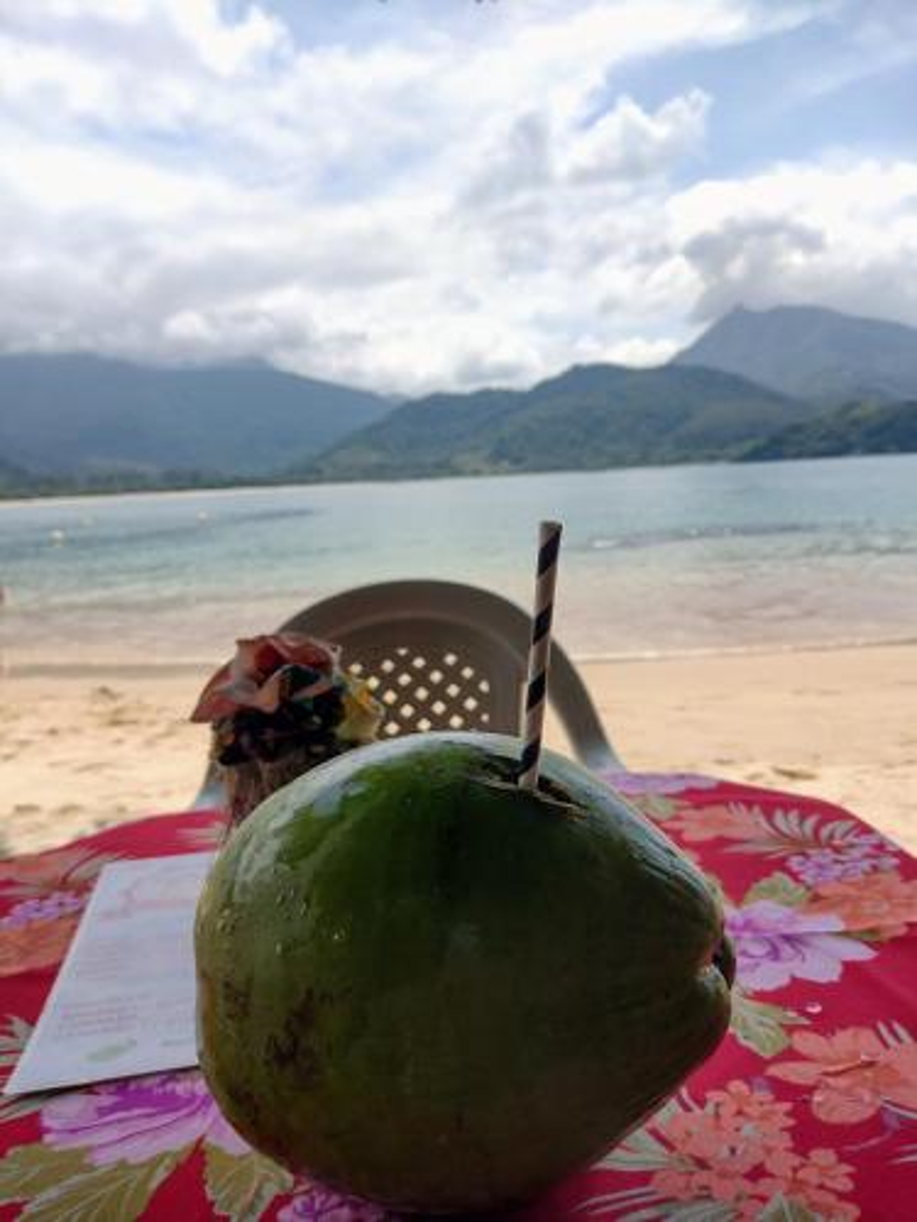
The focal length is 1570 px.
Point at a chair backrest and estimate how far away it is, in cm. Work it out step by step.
Location: (443, 663)
Edges: (282, 629), (590, 697)
Span in pixels = √((590 - 282)² + (697 - 629)²) = 315 px
True span ≈ 32.9 cm
Distance from the camera = focal length × true span / span in pixels = 1570 × 32.9 / 315 = 164.0 cm
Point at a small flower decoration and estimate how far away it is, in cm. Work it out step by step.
Location: (287, 702)
Edges: (196, 705), (375, 702)
Span in pixels = √((375 - 196)² + (705 - 702)²) = 179 px
True span ≈ 10.7 cm
Distance from the camera = focal length × true span / span in pixels = 1570 × 10.7 / 179 = 93.8 cm
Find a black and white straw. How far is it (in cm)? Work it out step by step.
Location: (539, 651)
Edges: (526, 788), (551, 524)
Span in pixels = √((551 - 526)² + (788 - 524)²) = 265 px
True span ≈ 11.4 cm
Distance from the camera = focal length × true span / span in pixels = 1570 × 11.4 / 265 = 67.5 cm
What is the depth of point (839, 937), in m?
0.95
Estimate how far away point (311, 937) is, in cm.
63.0
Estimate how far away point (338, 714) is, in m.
0.95
